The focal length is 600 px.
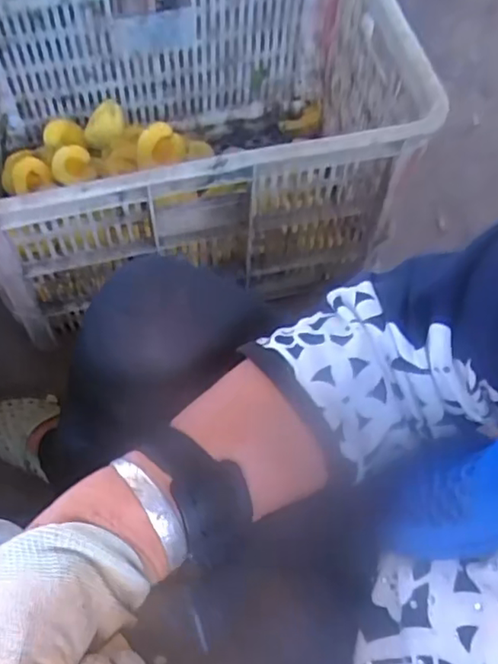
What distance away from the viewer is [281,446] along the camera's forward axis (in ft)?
0.944

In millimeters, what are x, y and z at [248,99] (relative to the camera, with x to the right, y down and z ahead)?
(-7, -330, 950)

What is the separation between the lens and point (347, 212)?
2.399 feet

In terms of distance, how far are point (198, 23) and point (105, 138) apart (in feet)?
0.607

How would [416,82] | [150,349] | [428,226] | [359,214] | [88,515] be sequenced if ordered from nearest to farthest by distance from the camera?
[88,515] → [150,349] → [416,82] → [359,214] → [428,226]

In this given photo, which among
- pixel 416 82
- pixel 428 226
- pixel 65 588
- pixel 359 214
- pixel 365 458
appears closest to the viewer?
pixel 65 588

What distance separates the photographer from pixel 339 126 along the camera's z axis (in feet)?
3.047

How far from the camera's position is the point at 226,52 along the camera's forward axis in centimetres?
86.6

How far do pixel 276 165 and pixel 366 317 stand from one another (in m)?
0.359

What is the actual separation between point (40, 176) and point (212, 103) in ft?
0.924

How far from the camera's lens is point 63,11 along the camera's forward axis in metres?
0.786

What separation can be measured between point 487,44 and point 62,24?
67.4cm

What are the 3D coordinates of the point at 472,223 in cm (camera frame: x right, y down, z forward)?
(31.8, -14.7, 94.3)

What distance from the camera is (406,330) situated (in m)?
0.303

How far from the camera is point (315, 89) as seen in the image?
955mm

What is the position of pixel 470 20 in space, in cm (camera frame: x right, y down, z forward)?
(35.1, -49.0, 110.9)

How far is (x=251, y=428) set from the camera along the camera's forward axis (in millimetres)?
287

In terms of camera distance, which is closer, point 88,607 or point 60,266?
point 88,607

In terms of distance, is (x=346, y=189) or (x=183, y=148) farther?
(x=183, y=148)

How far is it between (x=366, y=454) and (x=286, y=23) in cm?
68.5

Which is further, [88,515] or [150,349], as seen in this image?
[150,349]

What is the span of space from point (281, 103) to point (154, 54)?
217 millimetres

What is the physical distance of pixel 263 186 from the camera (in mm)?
683
